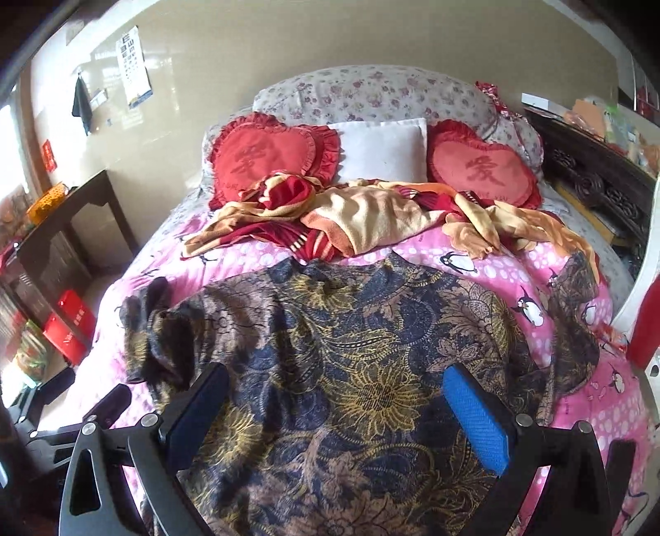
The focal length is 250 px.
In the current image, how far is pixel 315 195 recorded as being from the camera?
1.304 ft

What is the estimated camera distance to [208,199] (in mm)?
764

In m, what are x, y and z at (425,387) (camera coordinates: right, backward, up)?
(0.093, -0.227, -0.094)

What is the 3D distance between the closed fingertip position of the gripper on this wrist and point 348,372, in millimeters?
132

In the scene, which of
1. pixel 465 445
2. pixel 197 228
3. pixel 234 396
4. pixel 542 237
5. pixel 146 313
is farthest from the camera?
pixel 197 228

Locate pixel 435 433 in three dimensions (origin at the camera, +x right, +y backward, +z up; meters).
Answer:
(0.099, -0.201, -0.134)

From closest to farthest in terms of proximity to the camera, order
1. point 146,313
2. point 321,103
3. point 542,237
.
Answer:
point 146,313, point 542,237, point 321,103

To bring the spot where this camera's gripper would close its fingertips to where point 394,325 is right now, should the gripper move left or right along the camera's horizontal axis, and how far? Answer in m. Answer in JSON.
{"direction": "right", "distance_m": 0.065}

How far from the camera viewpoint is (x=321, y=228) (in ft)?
1.173

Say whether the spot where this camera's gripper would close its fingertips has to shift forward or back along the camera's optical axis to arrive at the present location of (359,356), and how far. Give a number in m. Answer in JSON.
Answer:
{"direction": "forward", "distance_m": 0.127}

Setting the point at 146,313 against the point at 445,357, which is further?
the point at 146,313

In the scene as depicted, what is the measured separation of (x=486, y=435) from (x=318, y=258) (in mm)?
280

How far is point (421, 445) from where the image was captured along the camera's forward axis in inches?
7.79

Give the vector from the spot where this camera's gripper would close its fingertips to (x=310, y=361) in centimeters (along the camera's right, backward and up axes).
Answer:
(-2.3, -13.3, -3.7)

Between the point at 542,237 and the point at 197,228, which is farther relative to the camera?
the point at 197,228

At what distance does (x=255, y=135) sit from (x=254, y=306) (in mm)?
634

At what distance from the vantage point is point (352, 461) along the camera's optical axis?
203 mm

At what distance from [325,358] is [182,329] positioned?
178 mm

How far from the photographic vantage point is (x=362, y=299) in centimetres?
28.5

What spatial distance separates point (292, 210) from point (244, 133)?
1.718ft

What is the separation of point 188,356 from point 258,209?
25.2 centimetres

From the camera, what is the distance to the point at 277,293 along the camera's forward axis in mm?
299

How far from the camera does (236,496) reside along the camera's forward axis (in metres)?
0.181

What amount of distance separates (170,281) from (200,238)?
89 mm

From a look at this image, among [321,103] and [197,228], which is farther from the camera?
[321,103]

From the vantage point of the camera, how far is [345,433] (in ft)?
0.723

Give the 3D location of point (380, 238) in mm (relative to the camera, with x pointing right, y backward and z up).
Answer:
(70, -354, 77)
